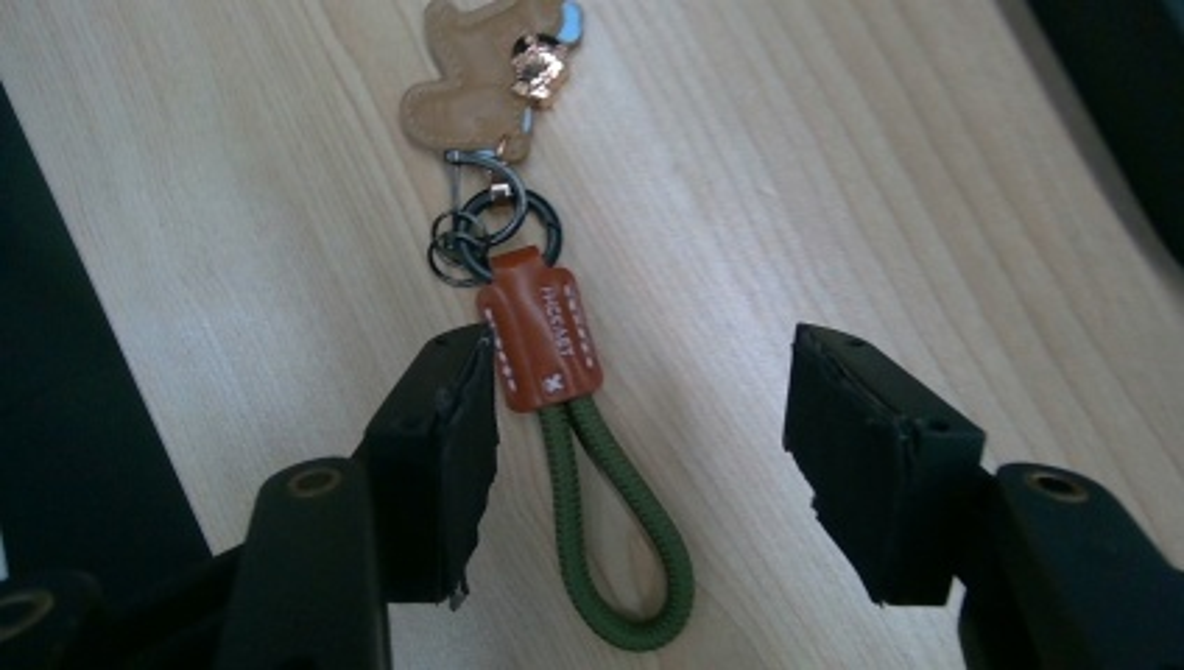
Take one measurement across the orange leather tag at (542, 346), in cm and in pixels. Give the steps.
Physical size ≈ 3.8 cm
Edges: (514, 252), (559, 399)
Apparent size = √((559 − 514)² + (399 − 252)²) = 154 px
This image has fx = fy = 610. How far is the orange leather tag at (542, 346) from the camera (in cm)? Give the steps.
Distance from the camera = focal length × physical size / apparent size = 610 × 3.8 / 154 = 15.1 cm
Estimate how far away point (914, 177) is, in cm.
16.3
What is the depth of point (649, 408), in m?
0.159
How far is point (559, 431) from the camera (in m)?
0.150
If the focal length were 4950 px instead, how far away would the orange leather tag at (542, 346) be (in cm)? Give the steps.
Distance from the camera = focal length × physical size / apparent size = 4950 × 3.8 / 154 = 122.1 cm
